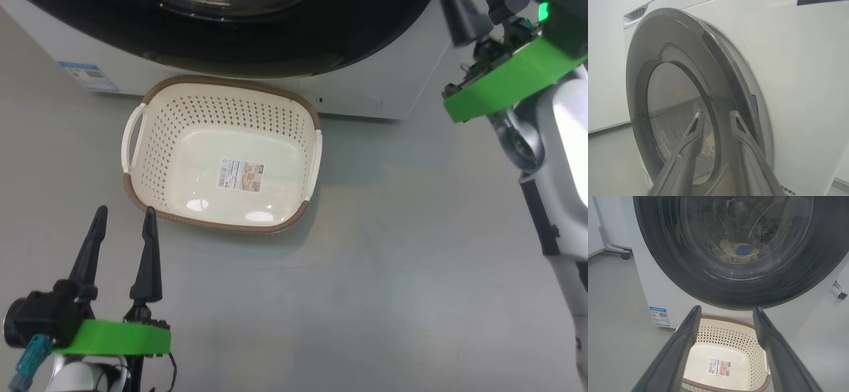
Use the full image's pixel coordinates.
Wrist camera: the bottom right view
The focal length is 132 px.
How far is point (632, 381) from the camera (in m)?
0.433
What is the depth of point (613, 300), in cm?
71.3
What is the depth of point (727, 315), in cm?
50.2
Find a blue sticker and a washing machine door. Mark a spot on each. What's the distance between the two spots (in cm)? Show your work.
Blue sticker: at (659, 316), depth ≈ 53.9 cm
Washing machine door: at (825, 263), depth ≈ 31.9 cm
Difference across the image ≈ 54.3 cm
Depth difference = 53.9 − 31.9 = 22.0 cm
Total distance = √(difference across the image² + depth difference²) = √(54.3² + 22.0²) = 58.6 cm
